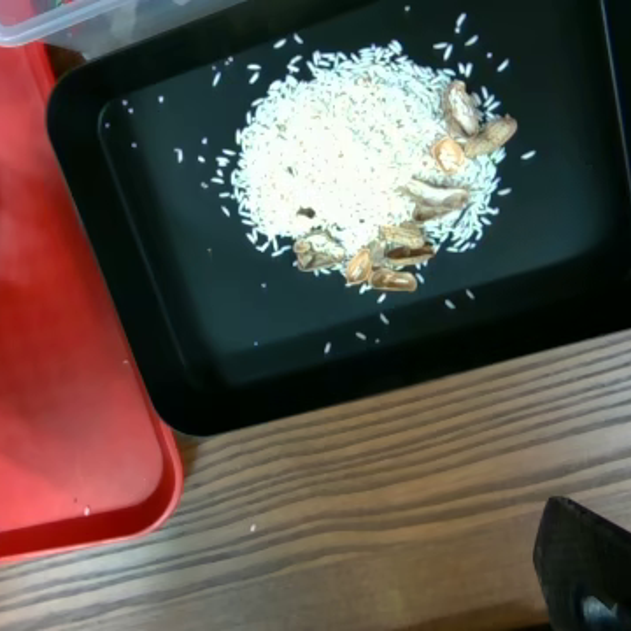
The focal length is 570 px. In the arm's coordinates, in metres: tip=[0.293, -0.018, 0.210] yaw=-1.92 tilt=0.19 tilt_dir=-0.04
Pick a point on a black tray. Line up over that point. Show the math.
Black tray: pixel (589, 263)
Going straight down, the gripper lands at: (289, 280)
Gap right in the image: about 0.153 m
Gap up in the image: about 0.012 m
Image right, in the arm's axes = (cos(yaw), sin(yaw)) = (cos(-1.92), sin(-1.92)) = (-0.342, -0.940)
Image up, in the arm's axes = (-sin(yaw), cos(yaw)) = (0.940, -0.342)
Move = gap right * image right + gap up * image up = 0.153 * (-0.342, -0.940) + 0.012 * (0.940, -0.342) = (-0.041, -0.148) m
Goal = tip + move = (0.293, -0.018) + (-0.041, -0.148) = (0.252, -0.166) m
Length of the move = sqrt((-0.041)^2 + (-0.148)^2) = 0.154 m
Lined up already (within 0.02 m)? 0.154 >= 0.02, so no
